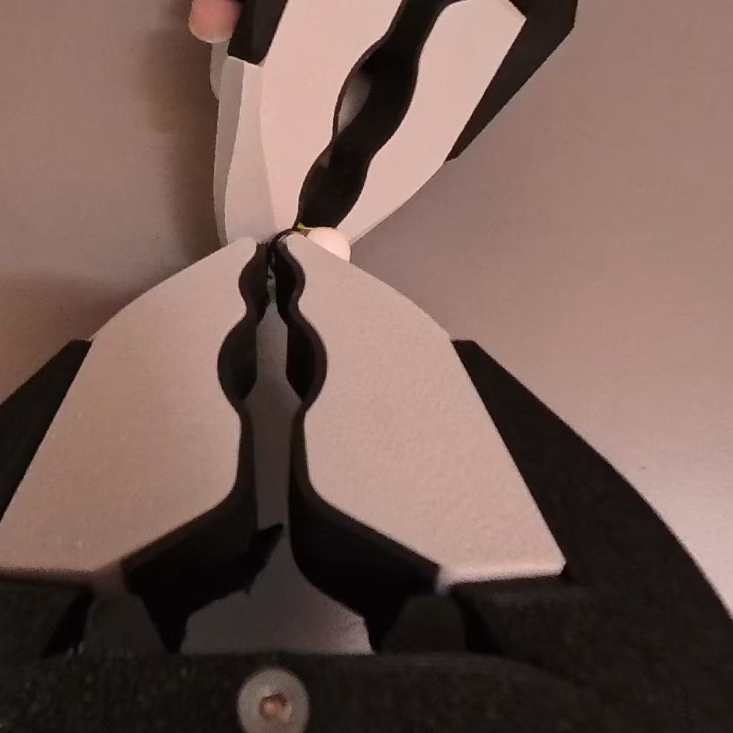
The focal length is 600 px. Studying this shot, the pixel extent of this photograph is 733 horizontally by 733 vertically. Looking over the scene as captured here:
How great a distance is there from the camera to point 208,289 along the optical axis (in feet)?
0.337

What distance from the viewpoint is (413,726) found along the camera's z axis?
5.4 centimetres

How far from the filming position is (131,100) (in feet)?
0.653

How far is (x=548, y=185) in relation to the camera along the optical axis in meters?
0.197

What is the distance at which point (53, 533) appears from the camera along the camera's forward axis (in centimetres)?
6.5

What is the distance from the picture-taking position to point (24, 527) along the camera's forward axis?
65 millimetres

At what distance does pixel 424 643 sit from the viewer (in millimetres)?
63
